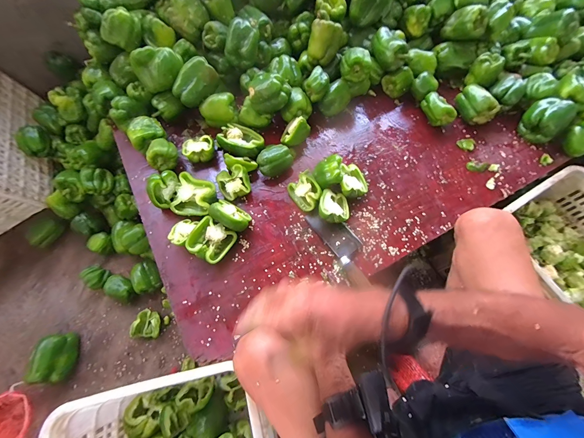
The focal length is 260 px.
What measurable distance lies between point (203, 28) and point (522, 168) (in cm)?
91.8

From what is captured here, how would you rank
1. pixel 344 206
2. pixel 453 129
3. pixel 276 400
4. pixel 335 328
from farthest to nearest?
pixel 453 129 > pixel 344 206 > pixel 276 400 > pixel 335 328

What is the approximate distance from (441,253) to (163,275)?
81.1 cm

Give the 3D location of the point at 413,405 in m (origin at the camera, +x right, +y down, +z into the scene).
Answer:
(0.200, 0.308, 0.434)

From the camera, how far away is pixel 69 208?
0.868 m

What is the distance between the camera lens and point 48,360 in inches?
29.51

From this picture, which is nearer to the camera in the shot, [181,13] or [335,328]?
[335,328]

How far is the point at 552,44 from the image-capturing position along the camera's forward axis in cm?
72.3

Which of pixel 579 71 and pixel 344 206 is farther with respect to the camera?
pixel 579 71

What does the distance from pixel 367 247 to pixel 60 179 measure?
0.906 meters

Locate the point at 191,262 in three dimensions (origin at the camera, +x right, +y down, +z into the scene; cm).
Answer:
(-21.3, 9.3, 55.8)

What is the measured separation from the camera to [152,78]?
0.642 meters

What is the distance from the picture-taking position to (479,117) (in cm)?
72.6

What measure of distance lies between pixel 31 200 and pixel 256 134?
75.9cm

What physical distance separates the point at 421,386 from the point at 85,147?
3.474 ft

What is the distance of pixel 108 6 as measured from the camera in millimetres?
642

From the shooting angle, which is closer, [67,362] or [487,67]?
[487,67]

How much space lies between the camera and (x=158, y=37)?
0.668 metres

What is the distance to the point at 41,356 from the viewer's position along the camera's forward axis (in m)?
0.737

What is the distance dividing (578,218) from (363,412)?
0.829 m

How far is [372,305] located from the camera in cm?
29.4

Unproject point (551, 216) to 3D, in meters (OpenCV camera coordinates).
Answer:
(0.726, -0.007, 0.735)

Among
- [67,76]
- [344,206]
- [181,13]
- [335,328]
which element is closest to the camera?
[335,328]
